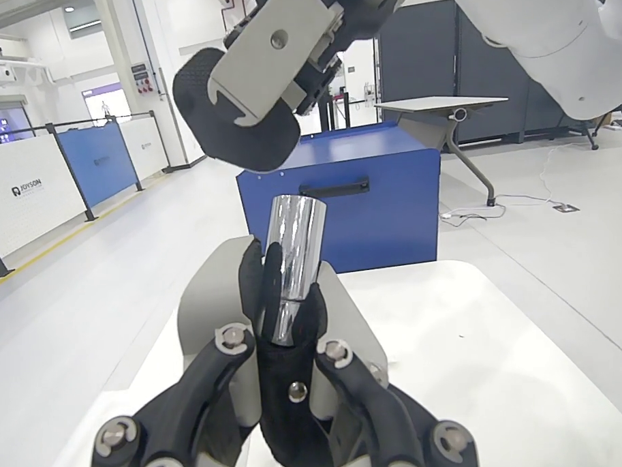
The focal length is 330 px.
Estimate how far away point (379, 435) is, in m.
0.069
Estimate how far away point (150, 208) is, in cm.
413.4
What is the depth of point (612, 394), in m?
0.970
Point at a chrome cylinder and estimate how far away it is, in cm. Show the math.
Pixel: (296, 226)
Endpoints: (281, 345), (300, 195)
Size in pixels = √((300 − 281)² + (345 − 195)²) = 151 px
Actual size ≈ 5.5 cm
Depth = focal length × actual size ÷ size in pixels = 330 × 5.5 ÷ 151 = 12.0 cm
